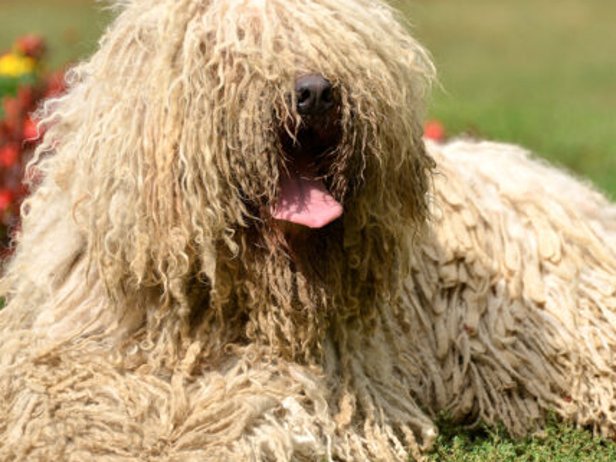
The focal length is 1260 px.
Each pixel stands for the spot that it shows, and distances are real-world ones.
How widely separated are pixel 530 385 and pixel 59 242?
168cm

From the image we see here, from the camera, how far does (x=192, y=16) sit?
373 centimetres

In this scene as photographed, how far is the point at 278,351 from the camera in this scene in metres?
3.89

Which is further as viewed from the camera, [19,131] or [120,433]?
[19,131]

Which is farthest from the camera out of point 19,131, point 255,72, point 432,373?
point 19,131

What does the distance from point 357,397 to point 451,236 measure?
0.72 metres

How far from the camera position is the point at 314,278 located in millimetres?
3784

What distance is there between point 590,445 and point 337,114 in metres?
1.58

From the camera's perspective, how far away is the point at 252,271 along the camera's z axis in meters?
3.73

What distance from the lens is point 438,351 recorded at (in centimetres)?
438

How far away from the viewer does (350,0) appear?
150 inches

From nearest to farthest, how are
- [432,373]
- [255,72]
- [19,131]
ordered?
[255,72], [432,373], [19,131]

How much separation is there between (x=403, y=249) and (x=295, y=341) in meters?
0.44

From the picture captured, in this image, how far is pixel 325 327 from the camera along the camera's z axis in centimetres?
391

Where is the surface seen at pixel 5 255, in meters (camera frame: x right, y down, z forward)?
(-1.42, 0.11, 6.03)

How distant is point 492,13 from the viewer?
16.8 meters

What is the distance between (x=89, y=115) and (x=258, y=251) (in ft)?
2.22

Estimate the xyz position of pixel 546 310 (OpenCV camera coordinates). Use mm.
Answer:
(851, 283, 4478)

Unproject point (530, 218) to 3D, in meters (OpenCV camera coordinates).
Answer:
(0.83, -0.05, 4.66)

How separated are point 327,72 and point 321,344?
2.94 ft

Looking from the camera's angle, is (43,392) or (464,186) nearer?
(43,392)

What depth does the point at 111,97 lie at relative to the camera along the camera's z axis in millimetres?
3802
